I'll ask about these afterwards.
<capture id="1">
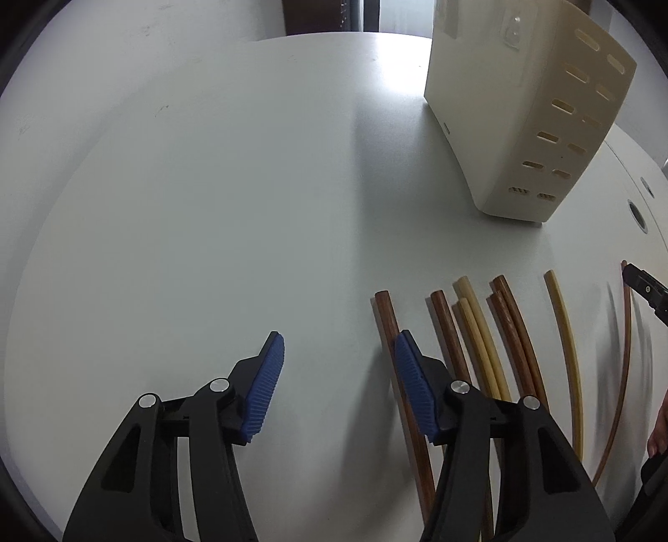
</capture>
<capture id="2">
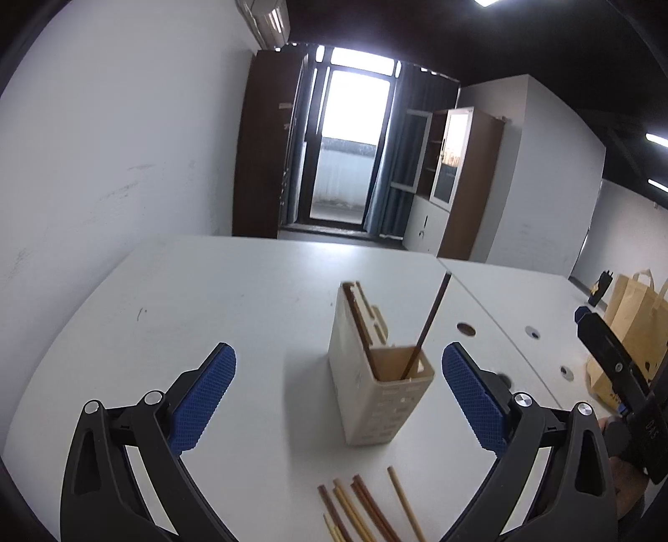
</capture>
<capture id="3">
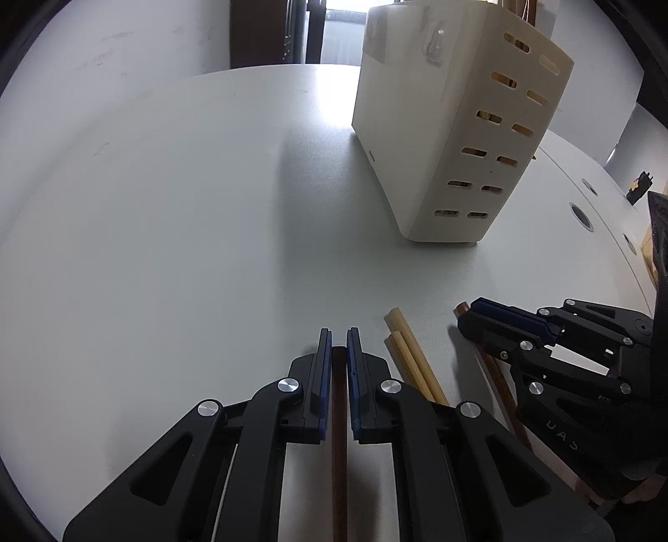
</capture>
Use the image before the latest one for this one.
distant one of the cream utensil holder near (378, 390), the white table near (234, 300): The white table.
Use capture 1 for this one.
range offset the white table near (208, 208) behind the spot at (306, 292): 2.5 centimeters.
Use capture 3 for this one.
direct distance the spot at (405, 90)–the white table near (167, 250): 19.8 centimeters.
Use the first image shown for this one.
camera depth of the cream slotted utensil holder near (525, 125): 8.6 centimeters.
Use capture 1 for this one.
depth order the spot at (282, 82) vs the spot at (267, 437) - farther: The spot at (282, 82).
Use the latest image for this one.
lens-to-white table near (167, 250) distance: 15.5 centimeters.
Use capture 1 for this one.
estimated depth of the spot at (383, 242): 15.6 centimeters.
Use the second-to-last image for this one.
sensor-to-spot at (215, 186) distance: 155.9 centimeters.
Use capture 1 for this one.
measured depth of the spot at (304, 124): 20.8 centimeters.
